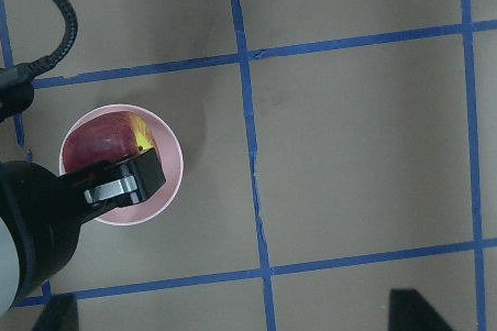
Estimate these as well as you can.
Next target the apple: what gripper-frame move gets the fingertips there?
0.085 metres left; 0.011 metres up; 0.313 metres forward.
